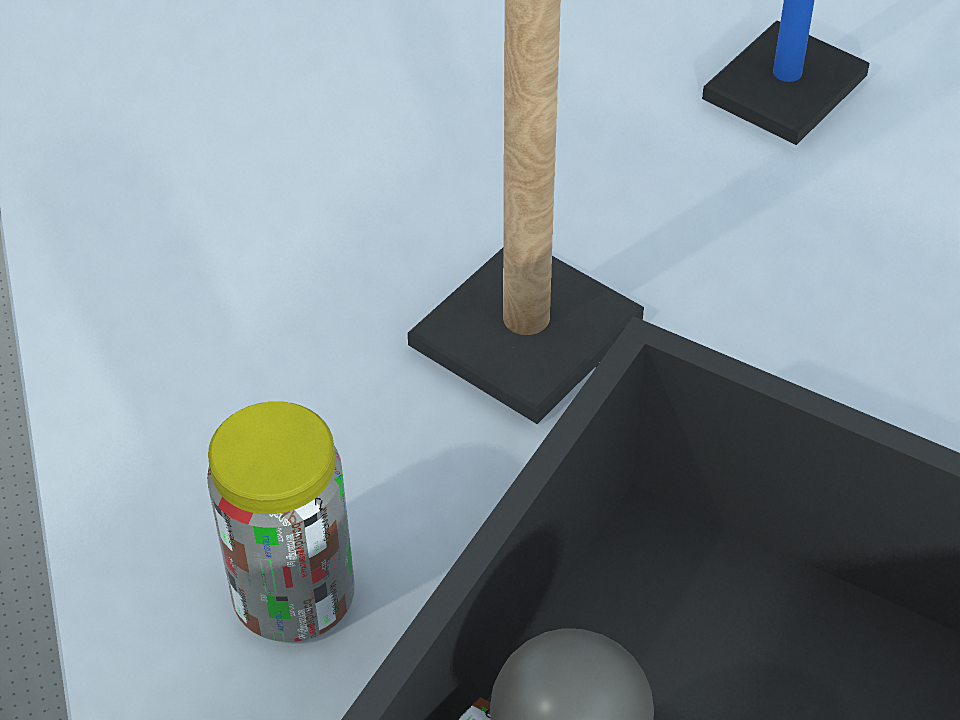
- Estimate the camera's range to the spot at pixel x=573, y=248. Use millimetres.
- Approx. 1091 millimeters.
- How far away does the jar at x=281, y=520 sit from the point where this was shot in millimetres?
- Approx. 821 millimeters.
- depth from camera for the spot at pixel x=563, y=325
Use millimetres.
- Approx. 1028 millimeters.
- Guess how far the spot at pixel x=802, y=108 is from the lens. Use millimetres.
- Approx. 1154 millimeters.
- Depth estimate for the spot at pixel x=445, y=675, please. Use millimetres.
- Approx. 799 millimeters.
